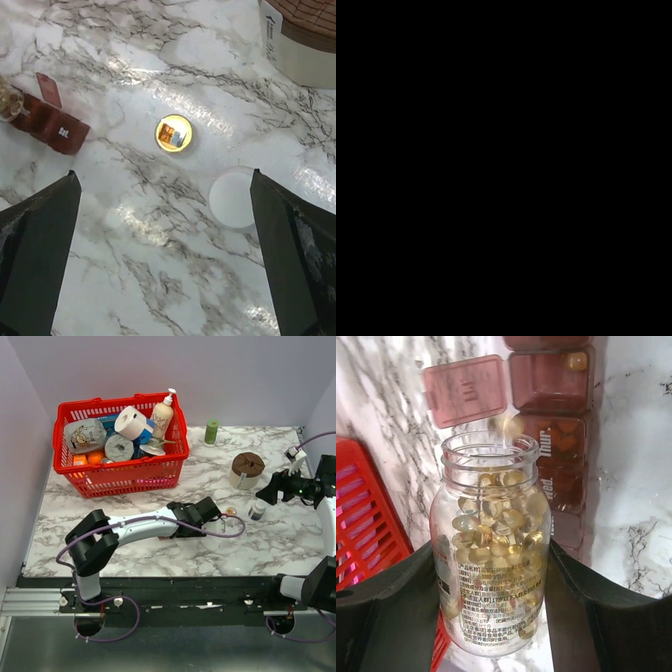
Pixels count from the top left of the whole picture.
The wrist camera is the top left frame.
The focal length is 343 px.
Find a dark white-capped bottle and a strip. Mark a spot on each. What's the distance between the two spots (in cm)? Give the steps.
Dark white-capped bottle: at (232, 198), depth ≈ 23.5 cm
Strip: at (50, 122), depth ≈ 36.5 cm
Offset across the image ≈ 18.5 cm
Depth offset = 36.5 - 23.5 = 13.0 cm
Total distance = sqrt(offset across the image^2 + depth offset^2) = sqrt(18.5^2 + 13.0^2) = 22.6 cm
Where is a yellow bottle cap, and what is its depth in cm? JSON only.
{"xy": [173, 134], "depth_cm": 33.2}
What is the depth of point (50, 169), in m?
0.38
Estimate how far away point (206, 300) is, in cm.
31.4
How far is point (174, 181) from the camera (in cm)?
33.9
